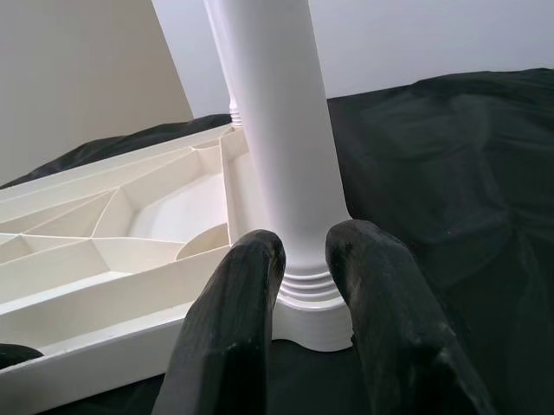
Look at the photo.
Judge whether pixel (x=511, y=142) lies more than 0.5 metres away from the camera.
no
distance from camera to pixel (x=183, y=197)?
Roughly 34.5 centimetres from the viewpoint.
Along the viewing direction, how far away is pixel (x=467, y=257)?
Around 19.9 centimetres.
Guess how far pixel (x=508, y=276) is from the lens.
Estimated at 18.0 centimetres.
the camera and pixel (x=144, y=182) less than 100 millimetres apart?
no
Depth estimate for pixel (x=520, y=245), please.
I'd say 19.9 centimetres.
